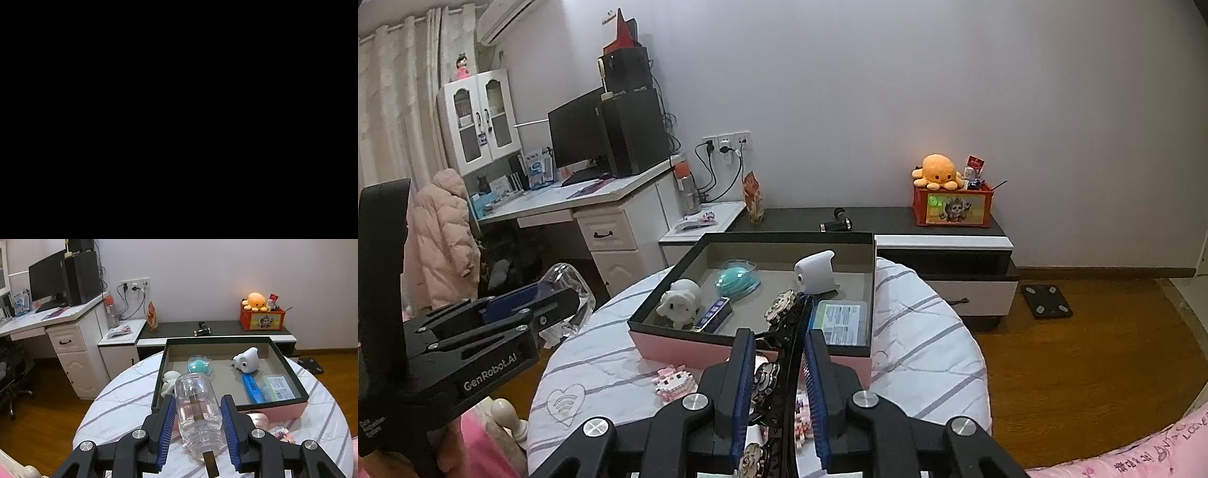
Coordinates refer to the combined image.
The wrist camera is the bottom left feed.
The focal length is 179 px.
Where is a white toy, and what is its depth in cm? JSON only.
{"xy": [246, 360], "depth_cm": 39.0}
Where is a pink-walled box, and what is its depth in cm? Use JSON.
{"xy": [276, 412], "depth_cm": 28.4}
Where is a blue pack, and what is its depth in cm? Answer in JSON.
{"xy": [253, 388], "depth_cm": 35.7}
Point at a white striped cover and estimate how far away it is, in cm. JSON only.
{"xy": [119, 403], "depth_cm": 34.8}
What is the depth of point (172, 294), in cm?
138.1
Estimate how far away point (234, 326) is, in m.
1.40
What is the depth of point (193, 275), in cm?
131.0
